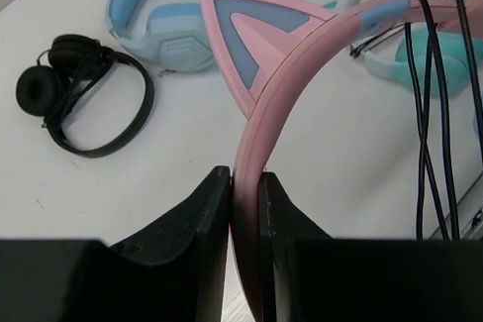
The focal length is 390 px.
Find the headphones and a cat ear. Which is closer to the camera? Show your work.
Headphones: pixel (49, 90), depth: about 49.4 cm
Cat ear: pixel (254, 26), depth: about 14.3 cm
Comparison: 14.3 < 49.4
Closer to the camera: cat ear
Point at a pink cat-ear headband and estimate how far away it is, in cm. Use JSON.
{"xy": [272, 41], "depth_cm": 14.4}
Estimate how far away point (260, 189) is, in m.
0.124
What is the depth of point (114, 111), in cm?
52.6
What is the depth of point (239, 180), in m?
0.133
